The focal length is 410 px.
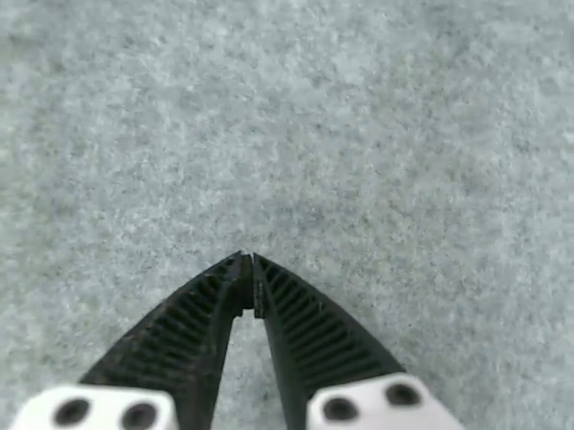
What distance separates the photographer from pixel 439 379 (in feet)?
0.551

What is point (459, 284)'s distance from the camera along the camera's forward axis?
0.563 feet

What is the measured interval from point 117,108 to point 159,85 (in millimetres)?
17

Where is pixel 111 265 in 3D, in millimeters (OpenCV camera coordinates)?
(-58, 19, 140)

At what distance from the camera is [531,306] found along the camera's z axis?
180 millimetres

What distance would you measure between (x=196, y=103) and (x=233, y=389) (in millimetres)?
103

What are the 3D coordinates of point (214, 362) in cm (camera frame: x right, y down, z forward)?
(-1.5, 3.5, 9.4)

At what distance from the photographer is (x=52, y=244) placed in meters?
0.136

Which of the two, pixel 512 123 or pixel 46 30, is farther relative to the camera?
pixel 512 123

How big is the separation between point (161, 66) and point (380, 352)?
11.8cm

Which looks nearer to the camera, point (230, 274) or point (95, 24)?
point (230, 274)

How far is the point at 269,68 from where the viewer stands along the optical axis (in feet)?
0.506

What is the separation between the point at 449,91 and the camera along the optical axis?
0.172m

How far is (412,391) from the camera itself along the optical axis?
0.079 meters

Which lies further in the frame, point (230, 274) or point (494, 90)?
point (494, 90)

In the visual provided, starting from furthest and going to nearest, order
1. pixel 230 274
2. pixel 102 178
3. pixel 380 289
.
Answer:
1. pixel 380 289
2. pixel 102 178
3. pixel 230 274

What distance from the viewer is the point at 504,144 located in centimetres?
17.8

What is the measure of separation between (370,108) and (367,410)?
12.0 cm

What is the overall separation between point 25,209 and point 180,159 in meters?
0.053

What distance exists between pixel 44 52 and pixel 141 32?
32mm

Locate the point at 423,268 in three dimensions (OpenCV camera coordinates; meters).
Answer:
(0.058, 0.024, 0.168)

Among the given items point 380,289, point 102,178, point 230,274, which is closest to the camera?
point 230,274

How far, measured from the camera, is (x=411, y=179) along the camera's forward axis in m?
0.167
